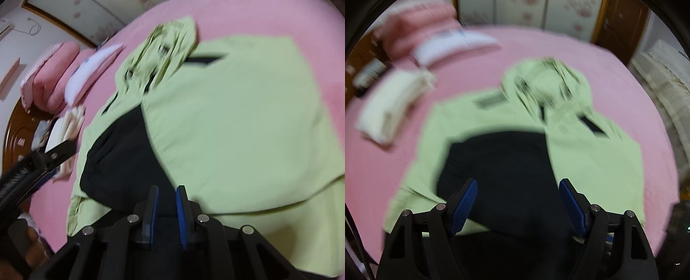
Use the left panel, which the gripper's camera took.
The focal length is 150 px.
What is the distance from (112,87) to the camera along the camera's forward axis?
470 millimetres

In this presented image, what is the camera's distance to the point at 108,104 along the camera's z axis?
0.369 m

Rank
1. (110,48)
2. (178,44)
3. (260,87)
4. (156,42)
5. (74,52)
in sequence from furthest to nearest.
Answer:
(74,52), (110,48), (156,42), (178,44), (260,87)

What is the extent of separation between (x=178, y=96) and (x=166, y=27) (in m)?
0.329

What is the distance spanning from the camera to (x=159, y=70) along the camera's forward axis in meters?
0.282

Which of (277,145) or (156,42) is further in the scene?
(156,42)

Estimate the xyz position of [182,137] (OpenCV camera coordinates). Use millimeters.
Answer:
(13, -4, 188)

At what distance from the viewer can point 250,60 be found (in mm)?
176

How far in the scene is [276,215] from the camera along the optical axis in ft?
0.313

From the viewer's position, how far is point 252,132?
0.140m

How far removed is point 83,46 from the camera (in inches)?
64.34

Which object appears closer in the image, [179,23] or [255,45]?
[255,45]

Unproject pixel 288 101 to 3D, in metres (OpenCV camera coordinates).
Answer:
(0.131, -0.046, 0.126)

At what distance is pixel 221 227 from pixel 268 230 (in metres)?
0.074

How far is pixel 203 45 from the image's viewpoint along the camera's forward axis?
0.815 ft

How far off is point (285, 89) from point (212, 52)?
0.148 meters

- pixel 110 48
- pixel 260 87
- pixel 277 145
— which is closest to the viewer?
pixel 277 145

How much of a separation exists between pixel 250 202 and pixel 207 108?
4.82 inches

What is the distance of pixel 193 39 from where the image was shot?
0.811 ft

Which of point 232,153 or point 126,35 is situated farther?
point 126,35

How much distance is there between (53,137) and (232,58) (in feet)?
2.371

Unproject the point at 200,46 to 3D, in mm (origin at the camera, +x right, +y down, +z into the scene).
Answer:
(57, -189, 253)

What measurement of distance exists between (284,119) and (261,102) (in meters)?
0.035
